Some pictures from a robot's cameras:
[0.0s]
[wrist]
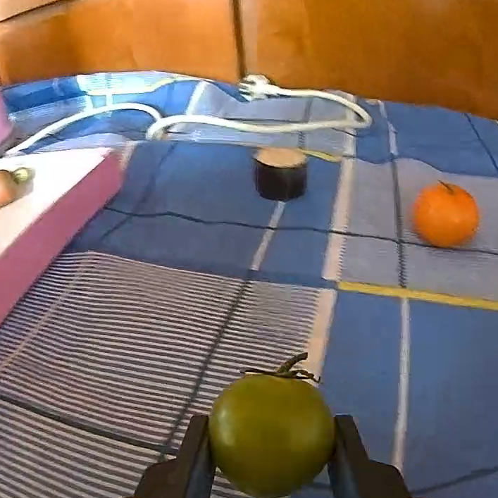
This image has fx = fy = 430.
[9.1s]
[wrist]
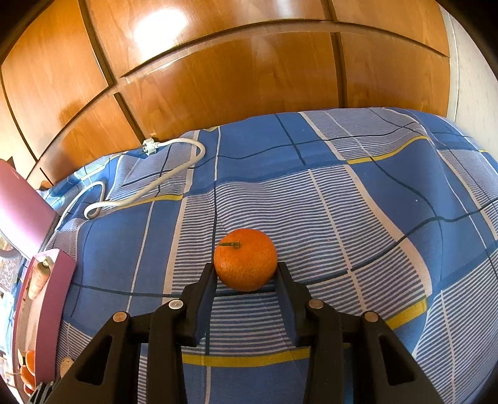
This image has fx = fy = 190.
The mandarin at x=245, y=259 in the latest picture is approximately 3.9 cm in width.
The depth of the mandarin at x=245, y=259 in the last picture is 10.4 cm.
